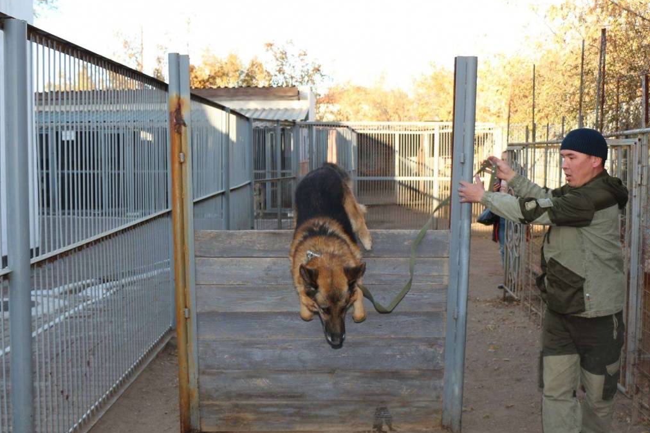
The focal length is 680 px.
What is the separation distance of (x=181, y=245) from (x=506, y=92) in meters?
31.8

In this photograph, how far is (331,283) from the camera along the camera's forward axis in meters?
4.38

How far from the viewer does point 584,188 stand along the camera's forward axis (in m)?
4.03

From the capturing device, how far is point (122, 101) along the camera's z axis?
572cm

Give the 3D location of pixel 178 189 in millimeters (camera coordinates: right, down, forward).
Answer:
(-984, -182, 4543)

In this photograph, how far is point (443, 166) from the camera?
57.2 ft

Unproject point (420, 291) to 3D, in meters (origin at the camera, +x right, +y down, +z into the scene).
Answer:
(0.67, 0.53, 4.80)

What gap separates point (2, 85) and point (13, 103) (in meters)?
0.11

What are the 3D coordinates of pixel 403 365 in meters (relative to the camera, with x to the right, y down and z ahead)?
(0.55, 1.05, 4.82)

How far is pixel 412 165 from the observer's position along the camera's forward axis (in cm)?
1755

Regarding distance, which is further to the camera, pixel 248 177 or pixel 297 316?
pixel 248 177

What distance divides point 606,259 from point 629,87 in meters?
11.9

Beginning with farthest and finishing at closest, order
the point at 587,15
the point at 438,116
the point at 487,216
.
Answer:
the point at 438,116 → the point at 587,15 → the point at 487,216

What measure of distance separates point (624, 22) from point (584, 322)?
14.3 meters

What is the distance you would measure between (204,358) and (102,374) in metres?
0.95

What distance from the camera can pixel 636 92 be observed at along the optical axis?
14415mm

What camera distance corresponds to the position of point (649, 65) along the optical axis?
13853 millimetres

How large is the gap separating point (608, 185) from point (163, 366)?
4377 mm

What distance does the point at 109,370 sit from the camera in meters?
5.31

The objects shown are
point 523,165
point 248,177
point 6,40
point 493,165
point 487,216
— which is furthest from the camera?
point 248,177

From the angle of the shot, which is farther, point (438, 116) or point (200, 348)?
point (438, 116)

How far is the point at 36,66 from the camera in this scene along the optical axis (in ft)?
13.0
